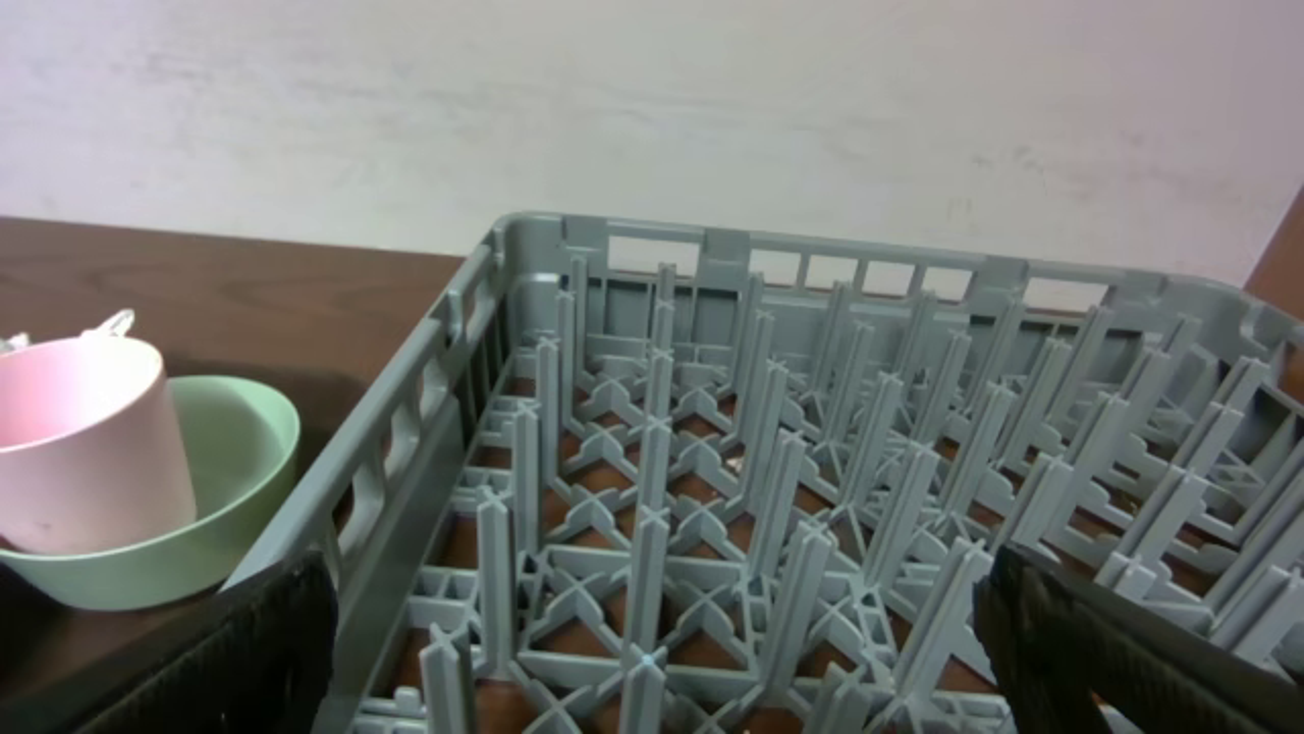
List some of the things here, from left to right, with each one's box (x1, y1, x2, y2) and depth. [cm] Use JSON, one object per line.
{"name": "pink cup", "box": [0, 334, 196, 555], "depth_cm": 23.5}
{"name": "green bowl", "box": [0, 377, 302, 610], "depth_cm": 33.2}
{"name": "gray plastic dish rack", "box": [230, 214, 1304, 734], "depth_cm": 36.3}

